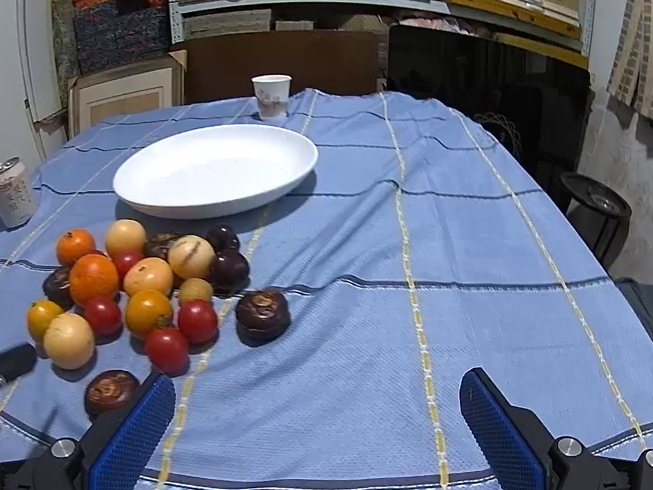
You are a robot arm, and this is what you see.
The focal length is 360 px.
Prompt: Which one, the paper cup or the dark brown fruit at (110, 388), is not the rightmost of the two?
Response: the dark brown fruit

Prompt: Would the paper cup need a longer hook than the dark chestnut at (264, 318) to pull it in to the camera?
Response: yes

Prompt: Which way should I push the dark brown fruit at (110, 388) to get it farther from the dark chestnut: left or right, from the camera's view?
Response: left

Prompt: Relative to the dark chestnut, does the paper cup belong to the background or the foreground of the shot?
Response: the background

